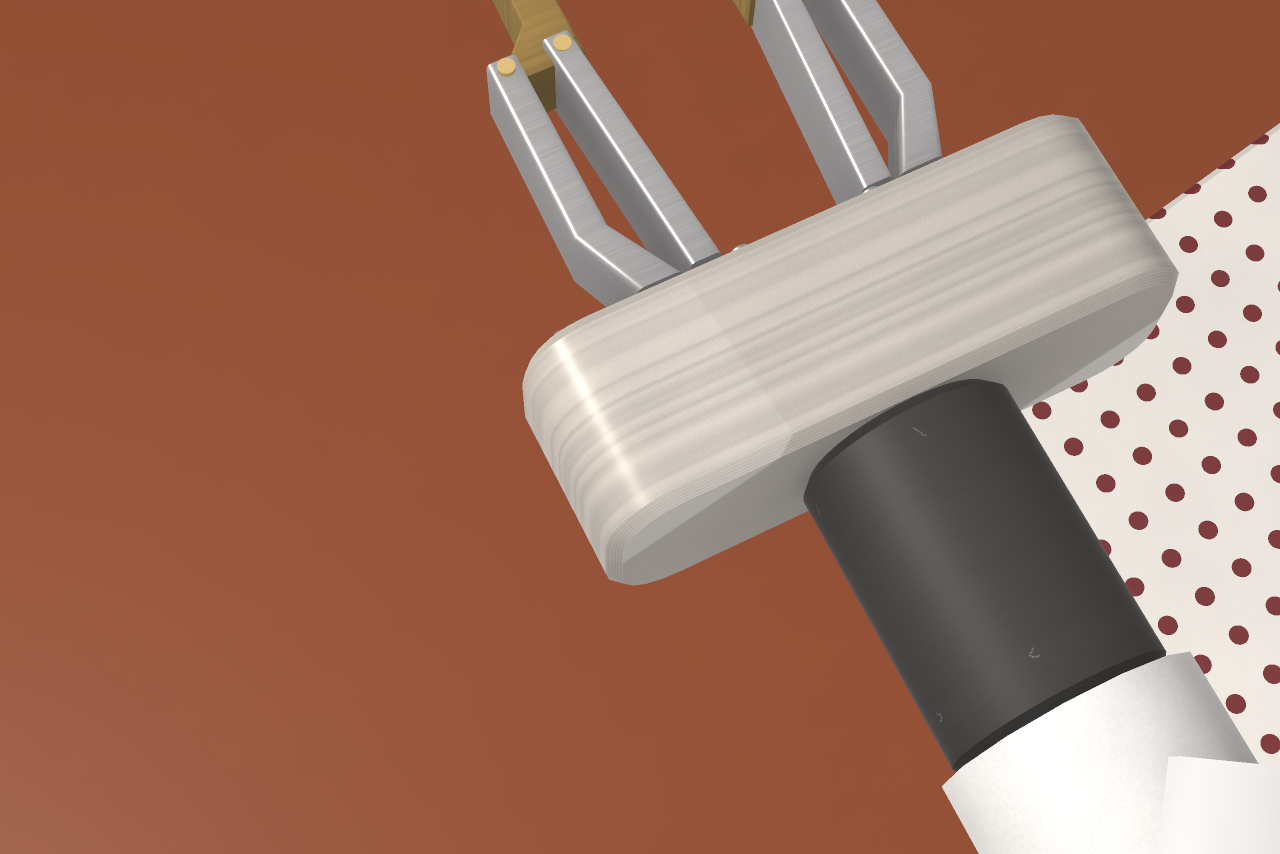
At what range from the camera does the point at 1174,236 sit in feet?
2.15

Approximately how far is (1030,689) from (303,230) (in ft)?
4.26

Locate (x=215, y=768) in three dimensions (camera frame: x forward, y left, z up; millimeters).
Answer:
(1542, 301, -242)

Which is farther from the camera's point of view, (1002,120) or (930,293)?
(1002,120)

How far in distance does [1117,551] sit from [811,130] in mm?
166

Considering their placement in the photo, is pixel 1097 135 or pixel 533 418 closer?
pixel 533 418

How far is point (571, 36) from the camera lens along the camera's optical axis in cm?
52.8

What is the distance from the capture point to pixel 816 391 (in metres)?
0.48

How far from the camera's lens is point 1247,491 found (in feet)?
2.06

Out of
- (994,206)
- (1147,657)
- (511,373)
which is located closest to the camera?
(1147,657)

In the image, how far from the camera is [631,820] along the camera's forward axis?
1532 millimetres

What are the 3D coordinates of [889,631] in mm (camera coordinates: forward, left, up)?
(480, -55, -45)

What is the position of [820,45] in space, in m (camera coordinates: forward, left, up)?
(0.527, -0.044, 0.093)

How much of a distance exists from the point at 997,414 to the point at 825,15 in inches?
4.89

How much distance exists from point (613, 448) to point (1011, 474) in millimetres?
87

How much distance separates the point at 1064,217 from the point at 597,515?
126 millimetres

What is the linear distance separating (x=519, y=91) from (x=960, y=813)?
19.8 cm

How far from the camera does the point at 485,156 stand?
1.72m

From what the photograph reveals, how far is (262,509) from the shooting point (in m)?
1.61

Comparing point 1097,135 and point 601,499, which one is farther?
point 1097,135

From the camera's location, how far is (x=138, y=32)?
5.753 ft

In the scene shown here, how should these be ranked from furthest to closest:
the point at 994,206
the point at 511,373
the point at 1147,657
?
1. the point at 511,373
2. the point at 994,206
3. the point at 1147,657

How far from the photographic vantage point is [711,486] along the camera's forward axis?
1.547 feet
